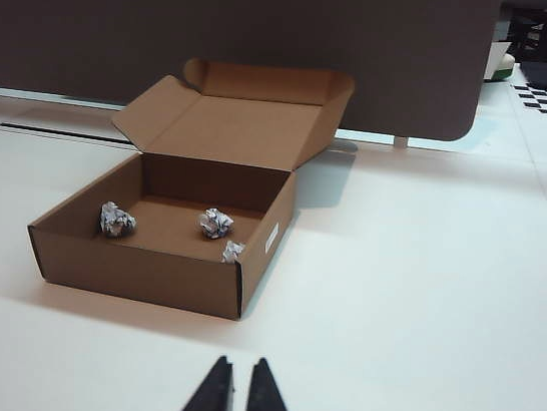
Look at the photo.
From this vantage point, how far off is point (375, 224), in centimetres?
54.0 cm
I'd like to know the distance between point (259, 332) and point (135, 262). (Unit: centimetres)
12.3 cm
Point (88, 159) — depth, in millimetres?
694 mm
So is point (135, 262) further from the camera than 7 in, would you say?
Yes
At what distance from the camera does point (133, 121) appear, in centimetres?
59.6 cm
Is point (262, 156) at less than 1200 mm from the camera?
Yes
